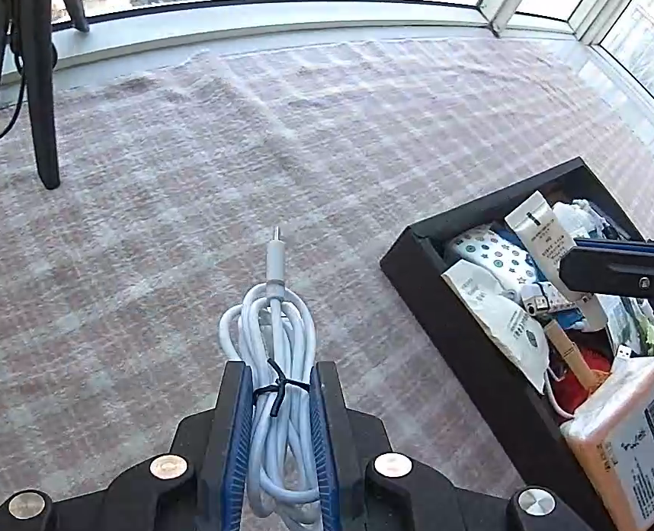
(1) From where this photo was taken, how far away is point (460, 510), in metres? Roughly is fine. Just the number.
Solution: 0.07
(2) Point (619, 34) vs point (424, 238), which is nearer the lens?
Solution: point (424, 238)
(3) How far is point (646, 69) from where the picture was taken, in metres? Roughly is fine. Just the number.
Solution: 1.18
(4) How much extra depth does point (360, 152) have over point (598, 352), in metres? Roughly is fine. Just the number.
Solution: 0.08
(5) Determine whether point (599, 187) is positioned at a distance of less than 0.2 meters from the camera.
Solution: No
